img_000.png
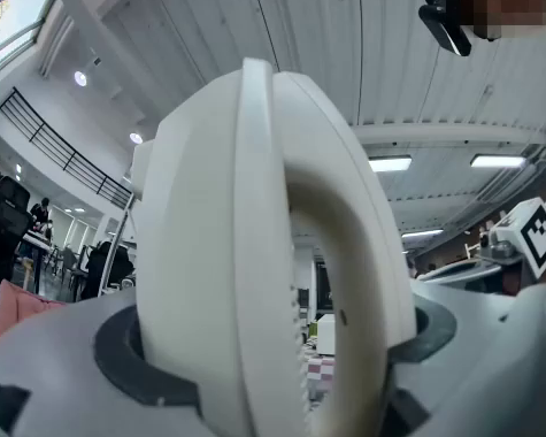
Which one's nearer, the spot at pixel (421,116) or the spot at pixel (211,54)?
The spot at pixel (211,54).
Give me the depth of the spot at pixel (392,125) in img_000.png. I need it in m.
1.436 m.
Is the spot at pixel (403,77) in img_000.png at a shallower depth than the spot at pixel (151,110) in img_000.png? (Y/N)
Y.
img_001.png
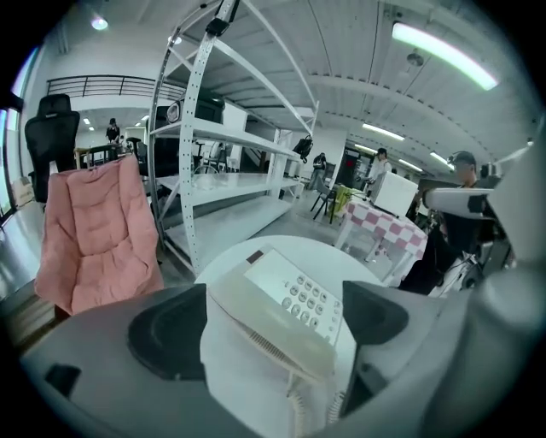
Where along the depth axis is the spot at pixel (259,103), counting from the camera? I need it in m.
1.082 m.
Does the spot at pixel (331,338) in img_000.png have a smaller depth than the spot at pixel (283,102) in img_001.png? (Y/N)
N.
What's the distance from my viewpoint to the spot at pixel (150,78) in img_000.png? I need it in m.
1.154 m.
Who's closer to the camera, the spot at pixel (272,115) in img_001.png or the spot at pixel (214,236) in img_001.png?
The spot at pixel (214,236) in img_001.png.
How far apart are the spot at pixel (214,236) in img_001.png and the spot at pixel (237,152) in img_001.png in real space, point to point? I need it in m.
3.456 m.
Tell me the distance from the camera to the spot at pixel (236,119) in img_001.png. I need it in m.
3.165 m.
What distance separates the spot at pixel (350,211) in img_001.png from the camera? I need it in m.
0.836 m.
